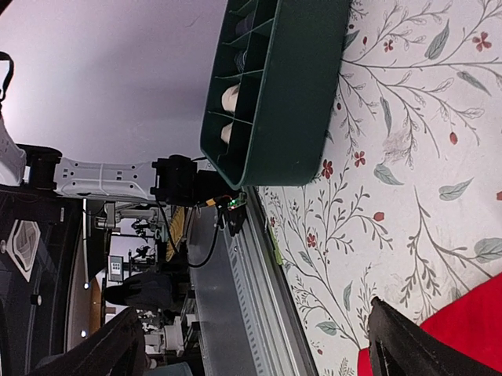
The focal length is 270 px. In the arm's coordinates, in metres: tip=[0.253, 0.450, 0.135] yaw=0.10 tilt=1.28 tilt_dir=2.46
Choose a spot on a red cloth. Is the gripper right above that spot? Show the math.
Red cloth: at (467, 325)
Where the gripper would land: (432, 283)
Gap right in the picture ≈ 0.028 m
Gap up in the picture ≈ -0.027 m
Picture right, in the arm's axes = (cos(yaw), sin(yaw)) = (cos(0.10), sin(0.10)) = (0.995, 0.100)
Picture up, in the arm's axes = (-sin(yaw), cos(yaw)) = (-0.100, 0.995)
Move = gap right × picture right + gap up × picture up = 0.028 × (0.995, 0.100) + (-0.027) × (-0.100, 0.995) = (0.031, -0.024) m
Target = tip + move = (0.253, 0.450) + (0.031, -0.024) = (0.284, 0.426) m
Distance to move = √(0.031² + (-0.024)²) = 0.039 m
Lined up (within 0.02 m)? 0.039 ≥ 0.02, so no
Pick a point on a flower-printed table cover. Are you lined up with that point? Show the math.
Flower-printed table cover: at (396, 222)
Where the gripper would land: (432, 283)
Gap right in the picture ≈ -0.026 m
Gap up in the picture ≈ 0.047 m
Picture right, in the arm's axes = (cos(yaw), sin(yaw)) = (cos(0.10), sin(0.10)) = (0.995, 0.100)
Picture up, in the arm's axes = (-sin(yaw), cos(yaw)) = (-0.100, 0.995)
Move = gap right × picture right + gap up × picture up = -0.026 × (0.995, 0.100) + 0.047 × (-0.100, 0.995) = (-0.031, 0.044) m
Target = tip + move = (0.253, 0.450) + (-0.031, 0.044) = (0.222, 0.494) m
Distance to move = √((-0.031)² + 0.044²) = 0.054 m
Lined up (within 0.02 m)? 0.054 ≥ 0.02, so no
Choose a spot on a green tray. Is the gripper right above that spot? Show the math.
Green tray: at (288, 81)
Where the gripper would land: (432, 283)
Gap right in the picture ≈ -0.062 m
Gap up in the picture ≈ 0.175 m
Picture right, in the arm's axes = (cos(yaw), sin(yaw)) = (cos(0.10), sin(0.10)) = (0.995, 0.100)
Picture up, in the arm's axes = (-sin(yaw), cos(yaw)) = (-0.100, 0.995)
Move = gap right × picture right + gap up × picture up = -0.062 × (0.995, 0.100) + 0.175 × (-0.100, 0.995) = (-0.079, 0.168) m
Target = tip + move = (0.253, 0.450) + (-0.079, 0.168) = (0.174, 0.618) m
Distance to move = √((-0.079)² + 0.168²) = 0.186 m
Lined up (within 0.02 m)? 0.186 ≥ 0.02, so no
